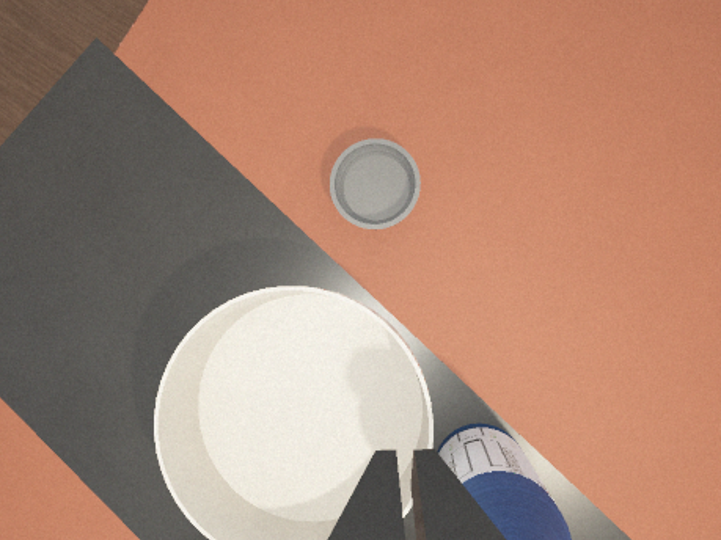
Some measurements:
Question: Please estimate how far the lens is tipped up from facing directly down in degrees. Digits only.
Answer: 5

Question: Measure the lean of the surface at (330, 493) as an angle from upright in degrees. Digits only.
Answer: 90

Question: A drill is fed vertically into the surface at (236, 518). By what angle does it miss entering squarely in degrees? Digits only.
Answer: 86

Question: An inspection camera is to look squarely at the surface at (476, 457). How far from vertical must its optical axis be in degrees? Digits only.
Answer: 90

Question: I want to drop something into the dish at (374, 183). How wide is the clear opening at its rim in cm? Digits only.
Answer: 6

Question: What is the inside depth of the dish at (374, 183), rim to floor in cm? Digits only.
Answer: 2

